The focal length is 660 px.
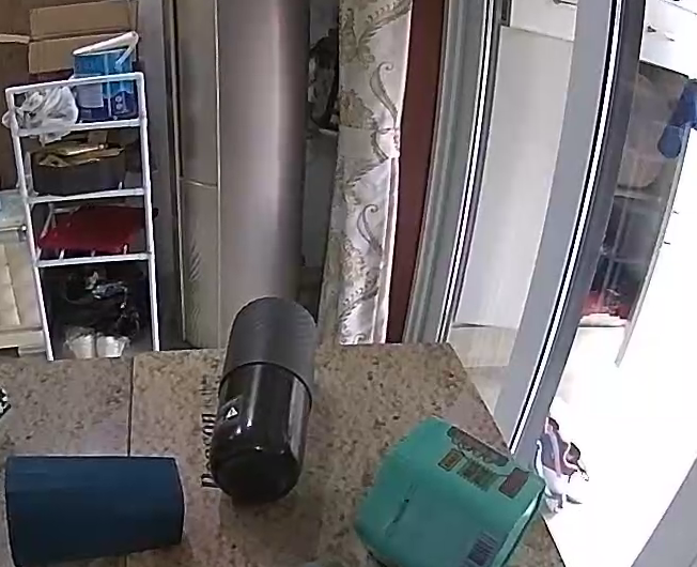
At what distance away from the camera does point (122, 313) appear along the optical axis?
1.76 meters

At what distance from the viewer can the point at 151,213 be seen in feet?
5.41

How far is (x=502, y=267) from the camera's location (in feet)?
6.15

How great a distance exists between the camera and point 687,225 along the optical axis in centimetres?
180.2

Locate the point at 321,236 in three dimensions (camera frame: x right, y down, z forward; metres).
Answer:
(-0.074, -0.131, 1.874)

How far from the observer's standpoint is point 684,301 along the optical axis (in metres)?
2.04

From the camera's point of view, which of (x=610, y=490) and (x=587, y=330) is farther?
(x=587, y=330)

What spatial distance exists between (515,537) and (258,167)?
1.35 metres

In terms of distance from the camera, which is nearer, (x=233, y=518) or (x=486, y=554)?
(x=486, y=554)

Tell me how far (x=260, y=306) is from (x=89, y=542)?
0.26 m

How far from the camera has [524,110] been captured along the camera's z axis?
1649mm

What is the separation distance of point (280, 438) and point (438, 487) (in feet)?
0.41

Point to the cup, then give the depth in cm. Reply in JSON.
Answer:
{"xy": [93, 510], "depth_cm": 36.6}

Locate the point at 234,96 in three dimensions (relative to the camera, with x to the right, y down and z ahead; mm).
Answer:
(-247, -453, 1526)

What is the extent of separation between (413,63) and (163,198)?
2.393 feet

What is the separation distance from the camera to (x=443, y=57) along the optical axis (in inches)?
61.19

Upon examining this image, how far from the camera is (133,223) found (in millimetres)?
1703

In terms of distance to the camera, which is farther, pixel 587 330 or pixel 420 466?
pixel 587 330
